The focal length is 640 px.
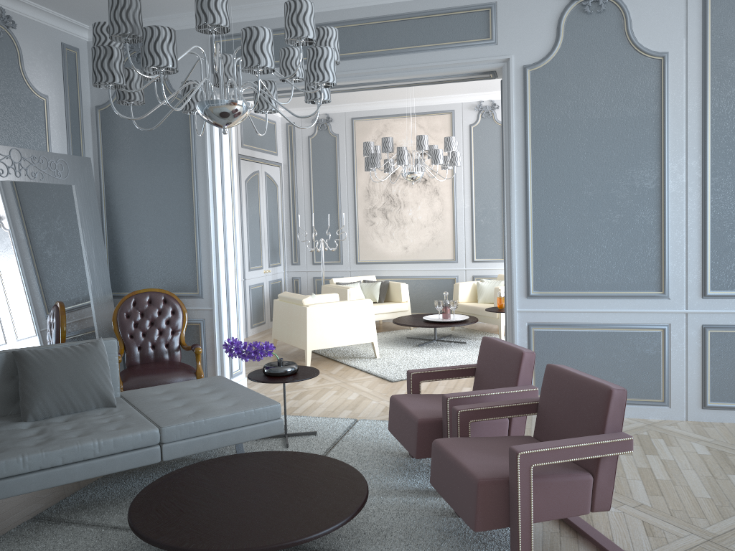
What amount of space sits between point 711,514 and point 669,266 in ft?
5.24

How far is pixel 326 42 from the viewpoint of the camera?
2644 millimetres

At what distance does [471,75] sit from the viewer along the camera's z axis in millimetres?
4106

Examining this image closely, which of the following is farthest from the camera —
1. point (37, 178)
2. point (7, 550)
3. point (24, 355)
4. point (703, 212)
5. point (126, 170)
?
point (126, 170)

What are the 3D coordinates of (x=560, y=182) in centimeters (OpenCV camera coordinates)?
(119, -50, 391)

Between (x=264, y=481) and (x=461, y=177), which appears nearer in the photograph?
(x=264, y=481)

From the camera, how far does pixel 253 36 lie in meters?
2.20

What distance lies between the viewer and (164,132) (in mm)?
4618

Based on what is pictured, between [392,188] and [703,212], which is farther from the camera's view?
[392,188]

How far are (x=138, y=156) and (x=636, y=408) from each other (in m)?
3.82

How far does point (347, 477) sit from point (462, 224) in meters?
5.51

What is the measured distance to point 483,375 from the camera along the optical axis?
3.26 meters

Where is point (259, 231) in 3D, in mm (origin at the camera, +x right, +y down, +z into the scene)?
(-1290, -394, 7600)

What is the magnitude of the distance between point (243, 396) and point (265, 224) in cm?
468

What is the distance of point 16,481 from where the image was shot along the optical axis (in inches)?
97.8

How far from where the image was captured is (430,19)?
406cm

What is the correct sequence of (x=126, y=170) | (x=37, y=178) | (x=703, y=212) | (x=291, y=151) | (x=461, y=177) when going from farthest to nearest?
(x=291, y=151) → (x=461, y=177) → (x=126, y=170) → (x=37, y=178) → (x=703, y=212)

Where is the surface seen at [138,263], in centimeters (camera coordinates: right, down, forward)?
(-171, -1, 475)

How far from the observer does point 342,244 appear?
814 cm

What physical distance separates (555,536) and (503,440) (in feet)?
1.33

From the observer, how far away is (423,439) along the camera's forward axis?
9.32ft

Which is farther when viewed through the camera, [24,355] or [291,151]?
[291,151]

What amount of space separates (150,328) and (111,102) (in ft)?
7.65
